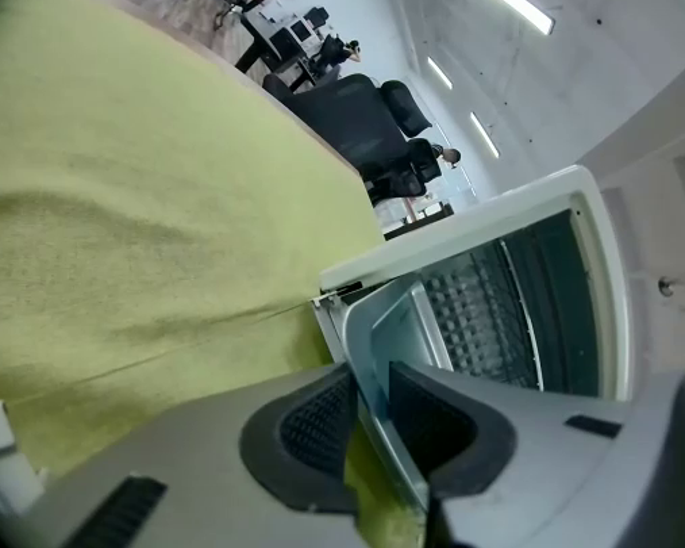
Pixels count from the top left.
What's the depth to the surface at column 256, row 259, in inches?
6.3 in

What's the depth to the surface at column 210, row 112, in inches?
5.9 in

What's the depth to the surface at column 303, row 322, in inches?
7.1 in

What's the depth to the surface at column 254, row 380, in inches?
4.8 in

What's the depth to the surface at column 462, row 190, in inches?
162.8 in

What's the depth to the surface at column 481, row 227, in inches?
4.7 in

